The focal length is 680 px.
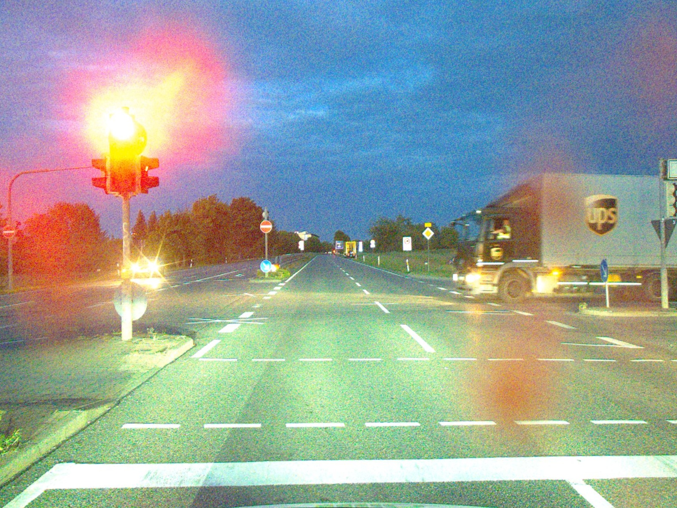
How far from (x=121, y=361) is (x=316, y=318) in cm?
708

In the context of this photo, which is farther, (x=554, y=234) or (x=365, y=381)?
(x=554, y=234)

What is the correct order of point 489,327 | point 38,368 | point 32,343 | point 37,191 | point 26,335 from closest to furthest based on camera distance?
point 38,368, point 32,343, point 26,335, point 489,327, point 37,191

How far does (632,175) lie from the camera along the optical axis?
2221 centimetres

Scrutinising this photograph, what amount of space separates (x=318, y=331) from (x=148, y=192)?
4394mm

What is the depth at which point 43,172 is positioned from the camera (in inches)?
1366

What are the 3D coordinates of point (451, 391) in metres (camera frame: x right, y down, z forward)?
(1.25, 1.45, 7.57)

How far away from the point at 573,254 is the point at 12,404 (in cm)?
1880

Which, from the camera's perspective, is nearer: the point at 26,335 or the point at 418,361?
the point at 418,361

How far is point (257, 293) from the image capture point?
25553 mm

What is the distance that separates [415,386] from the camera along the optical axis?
782 centimetres

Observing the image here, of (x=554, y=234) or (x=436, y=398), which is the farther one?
(x=554, y=234)

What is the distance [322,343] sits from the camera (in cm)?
1165

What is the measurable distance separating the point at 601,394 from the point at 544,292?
15.1 m

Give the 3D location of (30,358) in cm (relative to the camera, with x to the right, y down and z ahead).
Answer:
(-421, 136, 933)

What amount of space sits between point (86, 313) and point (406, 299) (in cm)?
1013

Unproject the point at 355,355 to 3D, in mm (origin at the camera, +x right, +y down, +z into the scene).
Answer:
(254, 1445, 10196)

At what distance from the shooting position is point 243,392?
24.4 feet

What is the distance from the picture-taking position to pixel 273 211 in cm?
3511

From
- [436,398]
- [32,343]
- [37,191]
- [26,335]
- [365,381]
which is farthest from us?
[37,191]

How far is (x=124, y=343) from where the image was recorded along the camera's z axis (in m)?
10.4

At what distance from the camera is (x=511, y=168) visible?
22.2 metres

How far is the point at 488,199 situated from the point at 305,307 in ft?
24.0
